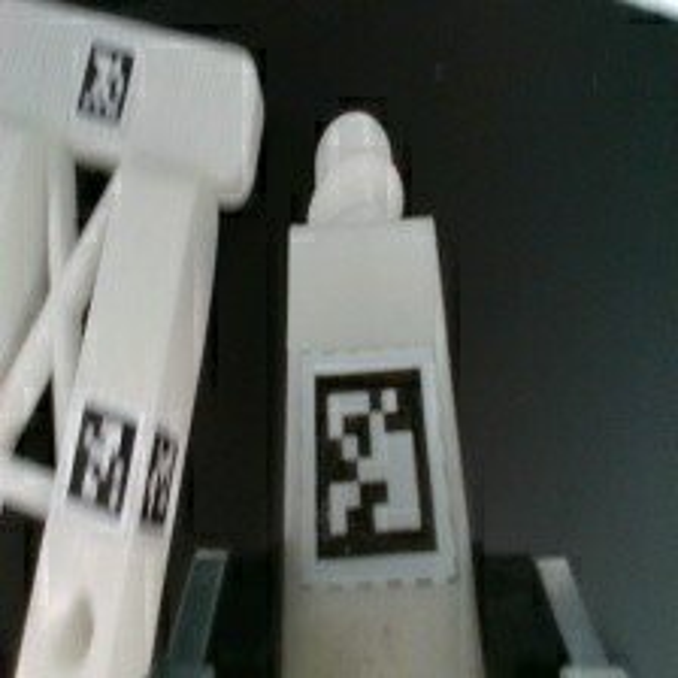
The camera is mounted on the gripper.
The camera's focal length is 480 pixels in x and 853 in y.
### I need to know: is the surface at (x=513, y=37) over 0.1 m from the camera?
yes

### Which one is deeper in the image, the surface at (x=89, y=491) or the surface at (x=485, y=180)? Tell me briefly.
The surface at (x=485, y=180), it's more distant.

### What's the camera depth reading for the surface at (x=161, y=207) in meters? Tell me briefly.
Close to 0.179 m.

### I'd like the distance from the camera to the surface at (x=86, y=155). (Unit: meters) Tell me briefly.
Roughly 0.197 m from the viewpoint.

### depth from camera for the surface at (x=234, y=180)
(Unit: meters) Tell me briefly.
That's 0.189 m.

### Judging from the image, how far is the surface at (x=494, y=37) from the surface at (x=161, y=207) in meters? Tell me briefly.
~0.148 m

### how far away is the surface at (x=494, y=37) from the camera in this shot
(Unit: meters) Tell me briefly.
Roughly 0.214 m.

